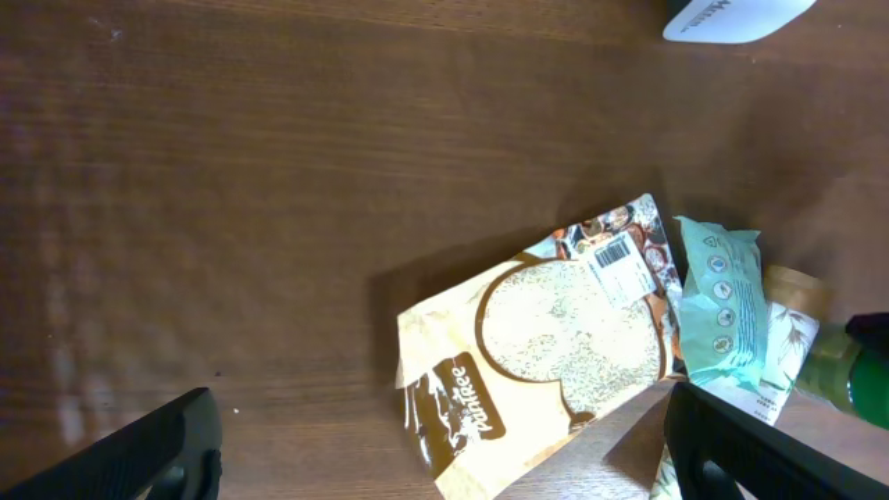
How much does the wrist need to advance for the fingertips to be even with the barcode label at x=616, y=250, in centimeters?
22.8 centimeters
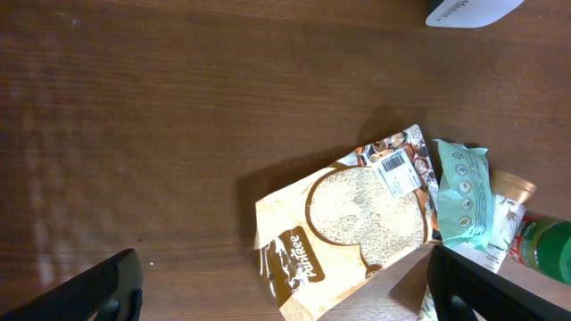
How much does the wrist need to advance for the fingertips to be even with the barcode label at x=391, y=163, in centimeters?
22.7 centimeters
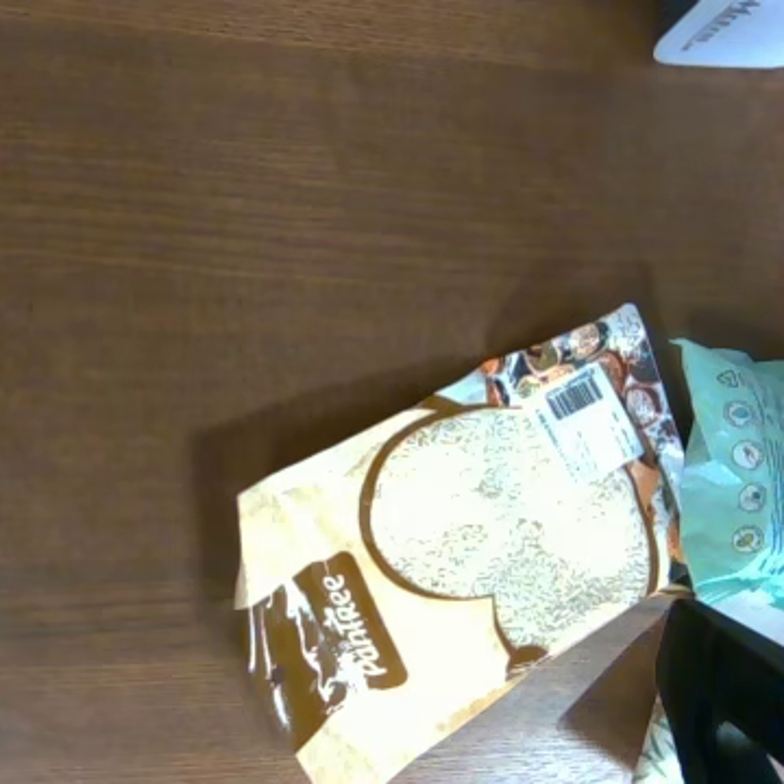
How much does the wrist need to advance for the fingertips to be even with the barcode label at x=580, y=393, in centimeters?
22.8 centimeters
